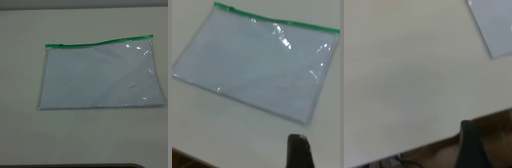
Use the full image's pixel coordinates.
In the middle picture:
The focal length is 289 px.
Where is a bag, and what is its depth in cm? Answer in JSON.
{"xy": [256, 68], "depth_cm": 61.9}
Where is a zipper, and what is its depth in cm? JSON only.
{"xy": [276, 21], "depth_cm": 69.2}
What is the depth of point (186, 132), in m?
0.542
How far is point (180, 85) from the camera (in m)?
0.602
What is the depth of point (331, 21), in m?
0.684
